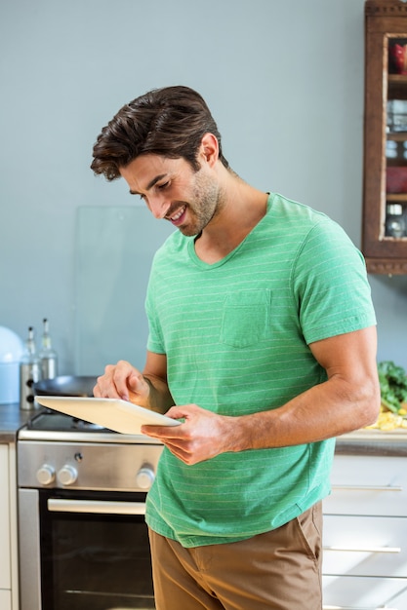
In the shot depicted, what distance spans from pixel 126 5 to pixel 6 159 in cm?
70

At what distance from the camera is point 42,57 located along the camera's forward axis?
270 centimetres

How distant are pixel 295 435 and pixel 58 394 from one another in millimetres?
1143

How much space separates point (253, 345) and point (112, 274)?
1.53 metres

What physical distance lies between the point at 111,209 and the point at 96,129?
11.5 inches

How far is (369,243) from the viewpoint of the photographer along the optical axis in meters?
2.38

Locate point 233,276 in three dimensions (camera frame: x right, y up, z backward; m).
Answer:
(0.05, 0.05, -1.28)

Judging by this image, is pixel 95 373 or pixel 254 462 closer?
pixel 254 462

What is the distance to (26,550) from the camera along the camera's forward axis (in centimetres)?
215

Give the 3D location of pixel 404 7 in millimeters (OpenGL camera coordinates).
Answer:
(626, 928, -2326)

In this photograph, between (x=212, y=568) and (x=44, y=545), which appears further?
(x=44, y=545)

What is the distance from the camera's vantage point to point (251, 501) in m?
1.26

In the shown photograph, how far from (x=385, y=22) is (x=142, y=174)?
1.40 meters

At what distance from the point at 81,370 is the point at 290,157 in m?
1.07

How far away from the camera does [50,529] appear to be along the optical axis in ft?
7.04

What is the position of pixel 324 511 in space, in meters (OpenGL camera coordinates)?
(0.34, -0.58, -2.10)

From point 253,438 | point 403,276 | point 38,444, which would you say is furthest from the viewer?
point 403,276

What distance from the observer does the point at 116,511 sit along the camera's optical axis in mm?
2117

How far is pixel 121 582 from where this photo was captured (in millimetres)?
2189

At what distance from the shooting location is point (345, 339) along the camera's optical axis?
116 cm

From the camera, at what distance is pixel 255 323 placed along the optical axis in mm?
1237

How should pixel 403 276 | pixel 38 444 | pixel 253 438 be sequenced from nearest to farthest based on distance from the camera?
pixel 253 438 < pixel 38 444 < pixel 403 276

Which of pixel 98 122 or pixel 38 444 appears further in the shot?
pixel 98 122
